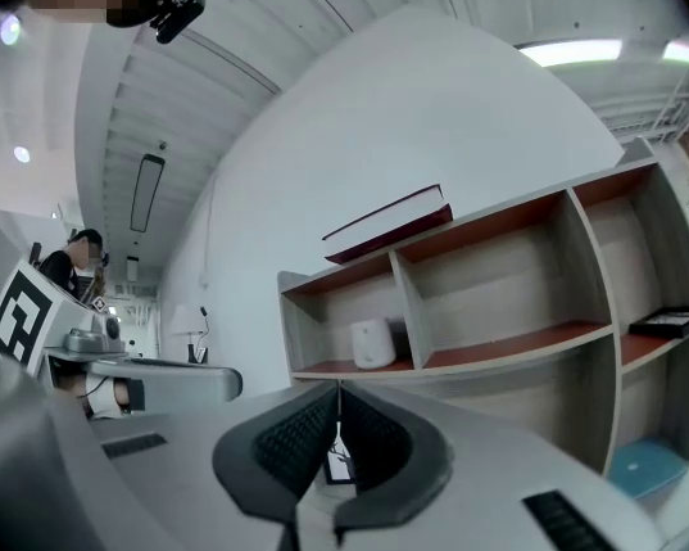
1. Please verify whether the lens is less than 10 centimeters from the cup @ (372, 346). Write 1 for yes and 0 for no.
0
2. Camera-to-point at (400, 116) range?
Approximately 50.8 centimeters.
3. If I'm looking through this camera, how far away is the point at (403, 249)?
Approximately 33.3 centimeters.
